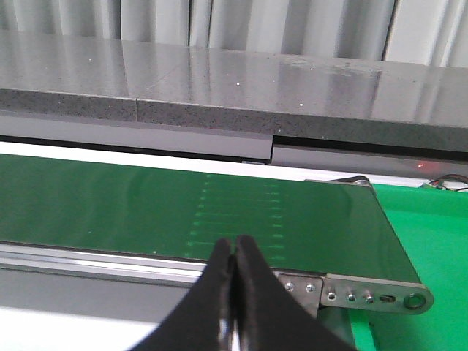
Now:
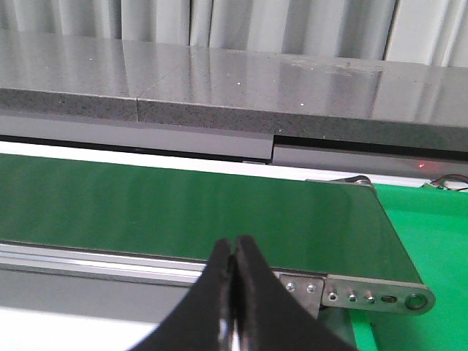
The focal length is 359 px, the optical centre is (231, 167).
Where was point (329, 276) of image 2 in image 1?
[328, 275]
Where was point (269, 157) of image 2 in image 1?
[268, 157]
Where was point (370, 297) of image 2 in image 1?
[369, 296]
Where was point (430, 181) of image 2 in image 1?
[429, 181]
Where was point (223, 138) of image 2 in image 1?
[222, 138]
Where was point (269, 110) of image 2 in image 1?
[268, 111]
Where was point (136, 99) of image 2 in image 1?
[135, 100]
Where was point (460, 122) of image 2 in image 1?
[459, 122]
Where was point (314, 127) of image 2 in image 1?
[313, 127]
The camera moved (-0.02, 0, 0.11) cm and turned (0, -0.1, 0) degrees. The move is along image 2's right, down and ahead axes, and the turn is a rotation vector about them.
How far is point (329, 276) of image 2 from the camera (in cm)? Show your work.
In image 1: (328, 275)
Lens distortion: small
Corrected for the turn = (328, 275) rotated by (0, 0.1, 0) degrees = (329, 275)
Shift in y = 275 - 276 = -1 px, too small to triangulate
Depth by eye: about 27.3 cm
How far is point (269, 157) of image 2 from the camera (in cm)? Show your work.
In image 1: (268, 157)
Lens distortion: small
Corrected for the turn = (268, 157) rotated by (0, 0.1, 0) degrees = (269, 157)
Shift in x = 269 - 269 = 0 px, too small to triangulate
Depth by eye: about 60.4 cm
